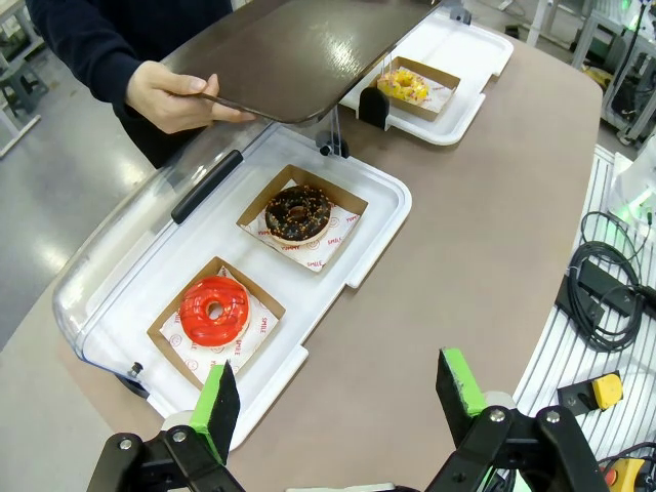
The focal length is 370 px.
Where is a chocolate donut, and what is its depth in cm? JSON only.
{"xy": [297, 214], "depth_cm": 51.7}
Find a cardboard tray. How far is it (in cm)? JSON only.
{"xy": [212, 267], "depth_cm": 48.4}
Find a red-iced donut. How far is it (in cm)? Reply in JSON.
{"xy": [212, 291], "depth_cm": 45.4}
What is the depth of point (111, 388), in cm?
44.4
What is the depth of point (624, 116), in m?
1.714
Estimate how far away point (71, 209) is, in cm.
175.7
